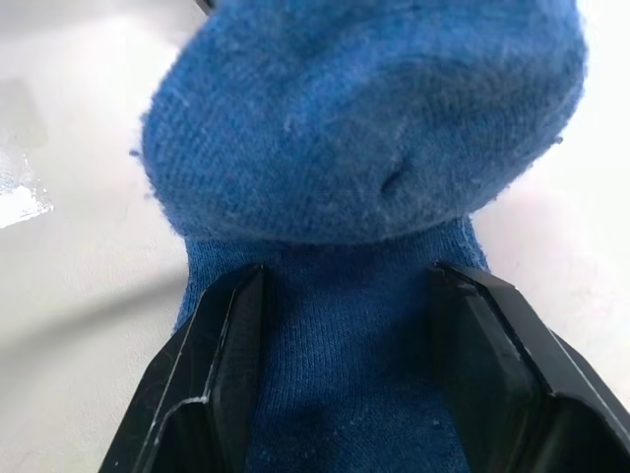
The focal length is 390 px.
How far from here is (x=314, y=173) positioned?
6.1 cm

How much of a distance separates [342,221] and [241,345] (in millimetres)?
30

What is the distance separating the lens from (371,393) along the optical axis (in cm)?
9.0

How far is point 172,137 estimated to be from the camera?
60mm

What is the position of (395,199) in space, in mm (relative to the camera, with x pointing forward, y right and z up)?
(72, 15, 7)

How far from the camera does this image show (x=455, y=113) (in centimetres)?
6.1

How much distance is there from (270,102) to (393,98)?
0.018m

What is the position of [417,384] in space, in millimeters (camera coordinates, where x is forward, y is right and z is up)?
(91, 25, -35)

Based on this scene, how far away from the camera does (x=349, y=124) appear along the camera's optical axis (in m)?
0.057

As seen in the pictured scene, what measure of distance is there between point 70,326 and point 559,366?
10.6 cm

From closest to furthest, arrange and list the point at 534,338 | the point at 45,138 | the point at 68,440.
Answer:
the point at 534,338, the point at 68,440, the point at 45,138

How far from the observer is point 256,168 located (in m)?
0.061

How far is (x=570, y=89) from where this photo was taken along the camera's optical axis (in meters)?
0.062

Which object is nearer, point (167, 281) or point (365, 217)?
point (365, 217)

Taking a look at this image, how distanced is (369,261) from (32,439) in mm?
87

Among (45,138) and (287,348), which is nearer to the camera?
(287,348)

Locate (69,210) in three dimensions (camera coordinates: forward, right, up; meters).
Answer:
(0.110, -0.070, 0.007)

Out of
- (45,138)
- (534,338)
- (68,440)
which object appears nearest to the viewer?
(534,338)

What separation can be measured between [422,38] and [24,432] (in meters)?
0.113

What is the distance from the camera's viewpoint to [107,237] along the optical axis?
106mm

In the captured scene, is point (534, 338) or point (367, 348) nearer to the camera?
point (534, 338)

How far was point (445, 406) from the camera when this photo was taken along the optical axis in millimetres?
89

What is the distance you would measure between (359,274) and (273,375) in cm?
3.1
